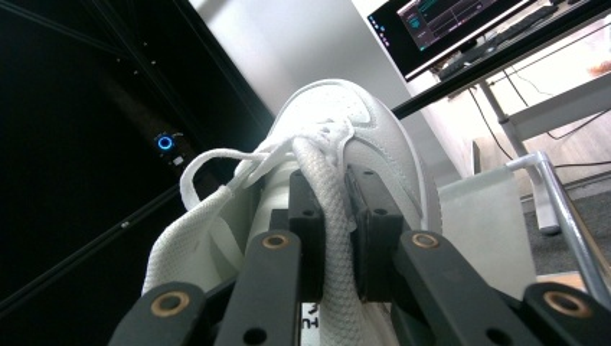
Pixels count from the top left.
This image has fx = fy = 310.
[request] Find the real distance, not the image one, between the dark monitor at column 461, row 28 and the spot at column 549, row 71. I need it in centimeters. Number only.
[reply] 65
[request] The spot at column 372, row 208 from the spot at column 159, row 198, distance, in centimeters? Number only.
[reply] 141
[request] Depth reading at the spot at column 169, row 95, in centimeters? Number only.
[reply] 146
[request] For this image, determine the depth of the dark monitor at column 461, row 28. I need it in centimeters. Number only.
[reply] 134
